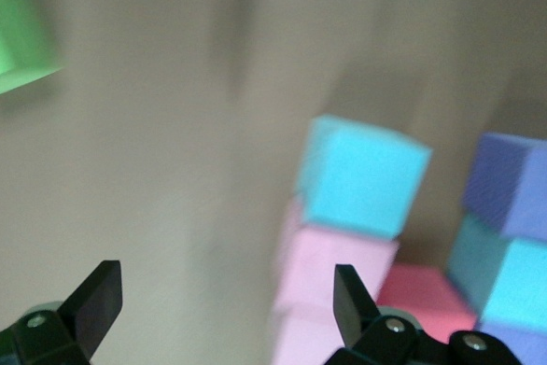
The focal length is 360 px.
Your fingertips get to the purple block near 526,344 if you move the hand eight inches right, three inches down and three inches forward.
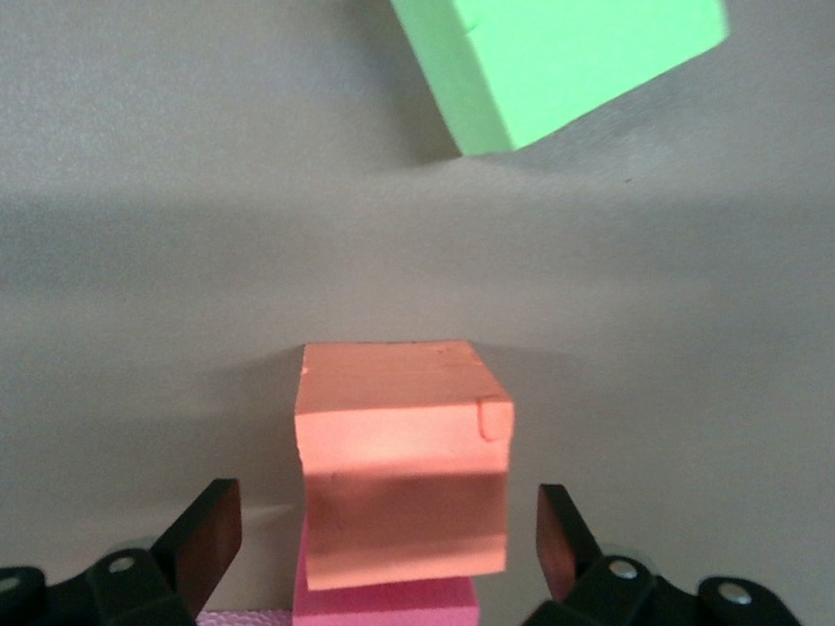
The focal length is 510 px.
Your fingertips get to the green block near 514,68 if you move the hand one inch right, five inches up and one inch back.
